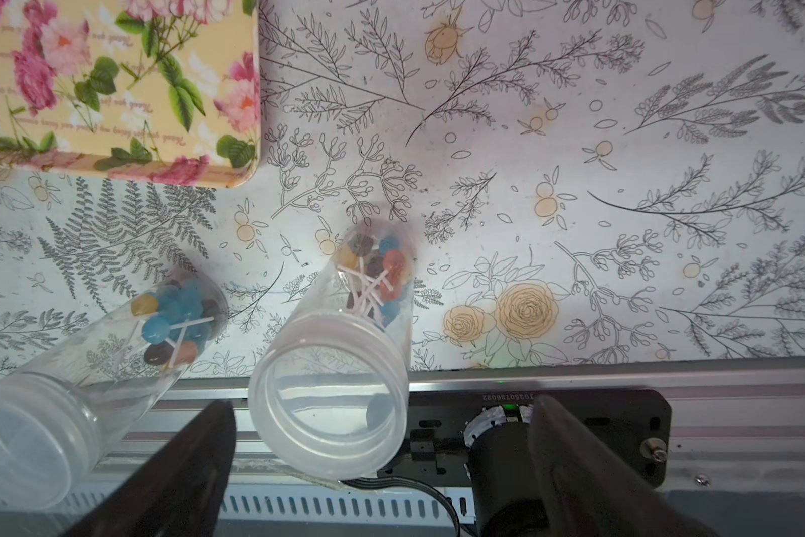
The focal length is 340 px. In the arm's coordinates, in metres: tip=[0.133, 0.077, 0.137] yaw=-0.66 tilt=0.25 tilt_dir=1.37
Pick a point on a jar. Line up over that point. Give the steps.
Jar: pixel (346, 346)
Where the gripper would land: (389, 367)
Gap right in the picture ≈ -0.016 m
Gap up in the picture ≈ 0.006 m
Picture right, in the arm's axes = (cos(yaw), sin(yaw)) = (cos(-0.66), sin(-0.66)) = (0.790, -0.613)
Picture up, in the arm's axes = (-sin(yaw), cos(yaw)) = (0.613, 0.790)
Move = gap right * picture right + gap up * picture up = -0.016 * (0.790, -0.613) + 0.006 * (0.613, 0.790) = (-0.009, 0.015) m
Target = tip + move = (0.133, 0.077) + (-0.009, 0.015) = (0.124, 0.092) m
Length of the move = sqrt((-0.009)^2 + 0.015^2) = 0.017 m
Lined up before the move (within 0.02 m)? 0.017 < 0.02, so yes
